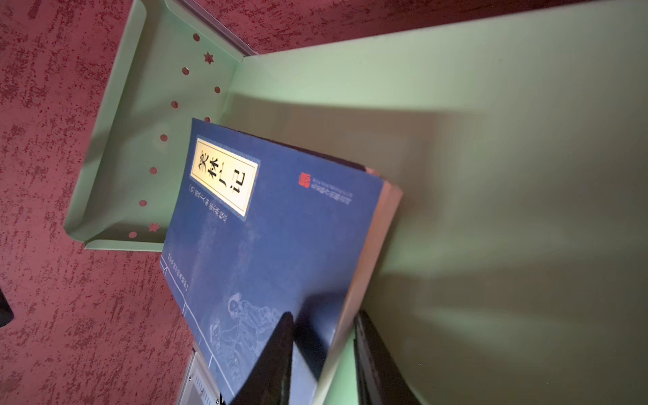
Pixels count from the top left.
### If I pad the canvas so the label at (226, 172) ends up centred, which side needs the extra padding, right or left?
left

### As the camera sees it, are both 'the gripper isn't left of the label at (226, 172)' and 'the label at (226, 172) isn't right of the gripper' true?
yes

